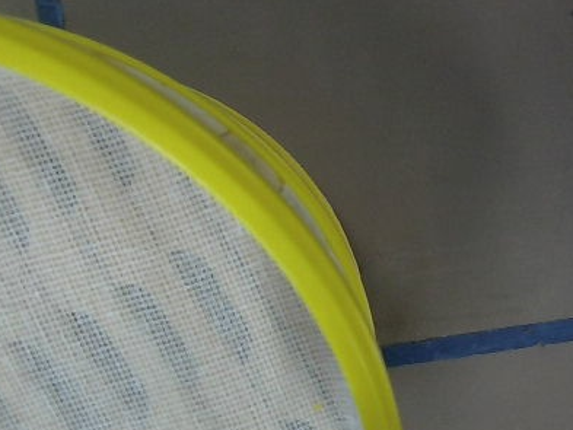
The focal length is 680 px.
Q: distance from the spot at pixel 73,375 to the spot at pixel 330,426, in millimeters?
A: Roughly 64 millimeters.
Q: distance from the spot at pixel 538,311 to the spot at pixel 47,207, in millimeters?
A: Roughly 198 millimeters.
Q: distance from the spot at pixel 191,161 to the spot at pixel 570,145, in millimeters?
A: Roughly 197 millimeters.
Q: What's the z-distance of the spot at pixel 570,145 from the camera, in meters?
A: Roughly 0.264 meters.
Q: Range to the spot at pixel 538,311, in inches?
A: Roughly 10.7 inches.
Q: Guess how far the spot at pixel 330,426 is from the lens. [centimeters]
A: Roughly 16.1 centimeters.
